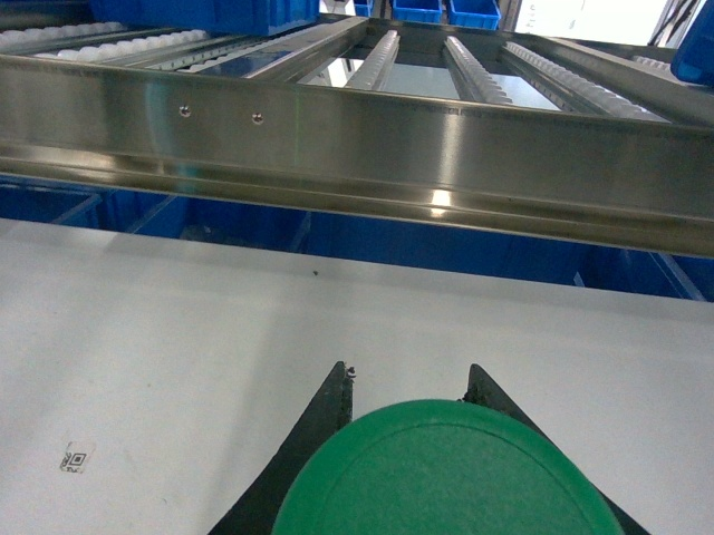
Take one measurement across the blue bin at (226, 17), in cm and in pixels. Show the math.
Real span ≈ 43.5 cm
Endpoints: (96, 17), (316, 17)
Apparent span = 316 - 96 = 220 px
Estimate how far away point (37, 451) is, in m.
0.291
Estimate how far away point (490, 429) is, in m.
0.075
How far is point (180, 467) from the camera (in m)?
0.289
